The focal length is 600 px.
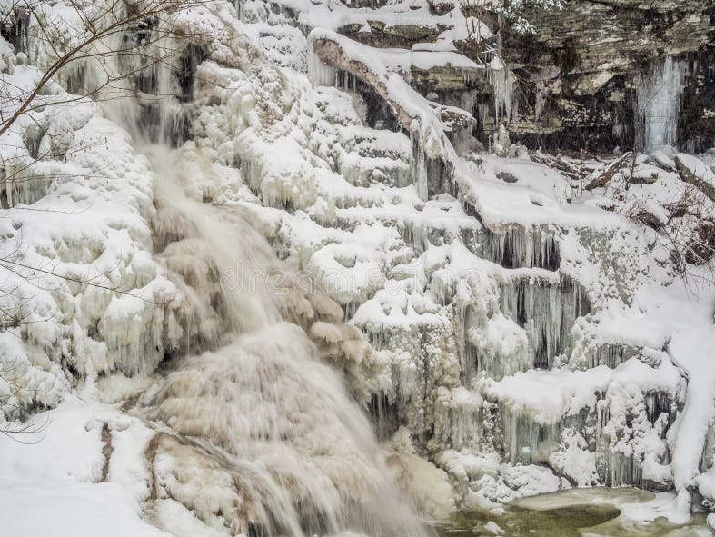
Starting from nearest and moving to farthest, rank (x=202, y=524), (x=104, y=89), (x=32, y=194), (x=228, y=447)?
(x=202, y=524) → (x=228, y=447) → (x=32, y=194) → (x=104, y=89)

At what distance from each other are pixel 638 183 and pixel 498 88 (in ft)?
10.4

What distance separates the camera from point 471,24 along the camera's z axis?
38.7ft

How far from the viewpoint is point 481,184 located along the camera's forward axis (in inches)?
372

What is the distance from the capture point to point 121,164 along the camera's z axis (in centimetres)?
694

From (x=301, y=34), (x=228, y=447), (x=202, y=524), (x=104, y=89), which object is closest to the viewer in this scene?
(x=202, y=524)

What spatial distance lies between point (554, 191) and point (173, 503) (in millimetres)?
8184

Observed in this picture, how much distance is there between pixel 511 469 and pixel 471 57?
7728 millimetres

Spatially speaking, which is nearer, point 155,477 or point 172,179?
point 155,477

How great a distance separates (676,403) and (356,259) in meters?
4.54

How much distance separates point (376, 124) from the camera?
9.86m

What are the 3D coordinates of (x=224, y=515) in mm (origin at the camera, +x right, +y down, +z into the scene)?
(-1016, 1893, 4631)

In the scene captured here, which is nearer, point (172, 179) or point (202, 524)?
point (202, 524)

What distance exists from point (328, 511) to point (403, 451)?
2326 millimetres

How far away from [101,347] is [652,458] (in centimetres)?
667

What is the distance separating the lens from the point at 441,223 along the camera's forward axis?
8.74m

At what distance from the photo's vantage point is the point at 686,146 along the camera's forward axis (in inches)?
501

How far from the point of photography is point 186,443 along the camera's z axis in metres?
5.09

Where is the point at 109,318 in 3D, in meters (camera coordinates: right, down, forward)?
(-2.42, 0.49, 5.90)

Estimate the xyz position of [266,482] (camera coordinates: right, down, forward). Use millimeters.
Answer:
(-779, 1839, 5186)

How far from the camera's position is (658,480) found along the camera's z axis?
24.6 ft

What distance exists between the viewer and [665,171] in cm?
1122
